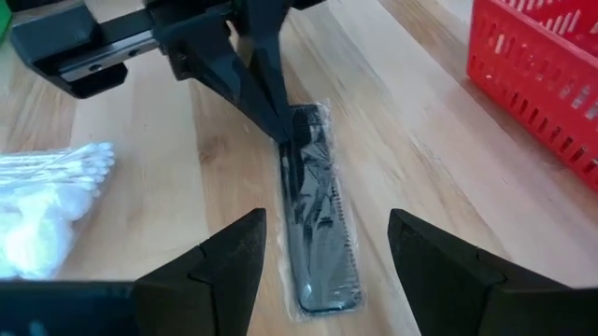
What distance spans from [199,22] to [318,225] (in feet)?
0.407

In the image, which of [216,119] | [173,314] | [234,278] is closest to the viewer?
[173,314]

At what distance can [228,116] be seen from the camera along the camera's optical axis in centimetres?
20.7

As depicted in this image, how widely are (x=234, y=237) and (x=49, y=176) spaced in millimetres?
146

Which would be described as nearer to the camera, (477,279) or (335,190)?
(477,279)

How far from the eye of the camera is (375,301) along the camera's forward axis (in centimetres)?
13.1

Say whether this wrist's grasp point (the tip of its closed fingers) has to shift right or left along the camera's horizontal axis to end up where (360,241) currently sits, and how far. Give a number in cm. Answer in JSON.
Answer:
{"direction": "right", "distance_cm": 1.9}

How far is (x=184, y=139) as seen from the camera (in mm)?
199

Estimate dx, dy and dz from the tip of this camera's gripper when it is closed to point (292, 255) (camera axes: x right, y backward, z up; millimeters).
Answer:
(-14, -36, -23)

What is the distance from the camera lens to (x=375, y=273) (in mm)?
137

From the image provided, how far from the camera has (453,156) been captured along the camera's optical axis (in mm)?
168

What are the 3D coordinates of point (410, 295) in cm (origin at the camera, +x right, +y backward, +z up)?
(3.3, -8.9, -3.7)

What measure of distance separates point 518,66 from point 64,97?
0.313 meters

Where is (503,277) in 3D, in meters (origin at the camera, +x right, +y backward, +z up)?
(0.041, -0.060, -0.022)

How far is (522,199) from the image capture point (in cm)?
14.9

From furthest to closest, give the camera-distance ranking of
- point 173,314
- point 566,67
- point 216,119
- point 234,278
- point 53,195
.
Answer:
point 216,119 → point 53,195 → point 566,67 → point 234,278 → point 173,314

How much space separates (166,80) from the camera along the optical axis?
238 mm

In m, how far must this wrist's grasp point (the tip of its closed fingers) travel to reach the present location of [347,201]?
0.053

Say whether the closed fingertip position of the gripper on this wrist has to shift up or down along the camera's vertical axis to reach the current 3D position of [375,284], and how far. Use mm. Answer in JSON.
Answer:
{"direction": "down", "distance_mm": 33}

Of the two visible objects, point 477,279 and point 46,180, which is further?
point 46,180

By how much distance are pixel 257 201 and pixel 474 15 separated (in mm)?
159

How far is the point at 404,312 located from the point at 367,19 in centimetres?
22.7

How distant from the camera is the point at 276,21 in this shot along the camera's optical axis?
175 mm

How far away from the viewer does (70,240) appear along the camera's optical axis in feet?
0.486

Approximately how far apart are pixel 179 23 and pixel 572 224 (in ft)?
0.705

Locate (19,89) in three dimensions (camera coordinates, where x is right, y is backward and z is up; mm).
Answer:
(-237, -254, 68)

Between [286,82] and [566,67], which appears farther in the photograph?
[286,82]
